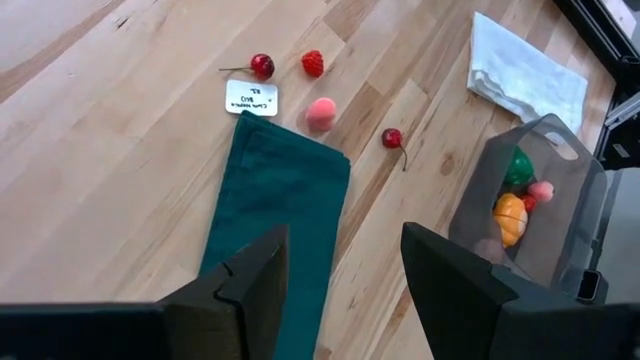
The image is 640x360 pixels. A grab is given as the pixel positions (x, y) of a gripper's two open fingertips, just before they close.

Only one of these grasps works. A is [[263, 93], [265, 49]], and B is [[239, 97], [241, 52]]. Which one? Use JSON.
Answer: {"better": "A", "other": "misses"}

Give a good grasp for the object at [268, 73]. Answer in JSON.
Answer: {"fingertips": [[240, 57], [279, 82]]}

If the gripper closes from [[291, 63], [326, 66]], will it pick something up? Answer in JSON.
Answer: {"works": true}

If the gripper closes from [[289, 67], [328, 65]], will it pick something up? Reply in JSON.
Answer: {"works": true}

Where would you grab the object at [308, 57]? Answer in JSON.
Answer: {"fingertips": [[293, 52], [326, 83]]}

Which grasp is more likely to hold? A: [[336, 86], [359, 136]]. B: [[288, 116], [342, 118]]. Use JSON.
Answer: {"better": "B", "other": "misses"}

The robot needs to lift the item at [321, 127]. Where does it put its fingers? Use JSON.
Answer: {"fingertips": [[293, 111], [340, 123]]}

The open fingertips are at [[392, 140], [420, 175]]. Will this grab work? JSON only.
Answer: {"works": false, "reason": "finger_hits_object"}

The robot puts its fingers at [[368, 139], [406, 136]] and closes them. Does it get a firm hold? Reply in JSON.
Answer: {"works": true}

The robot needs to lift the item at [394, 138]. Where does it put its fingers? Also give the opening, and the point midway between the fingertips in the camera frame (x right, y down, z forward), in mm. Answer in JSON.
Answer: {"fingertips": [[381, 122], [395, 156]], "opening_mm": 44, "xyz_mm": [78, -51, 383]}

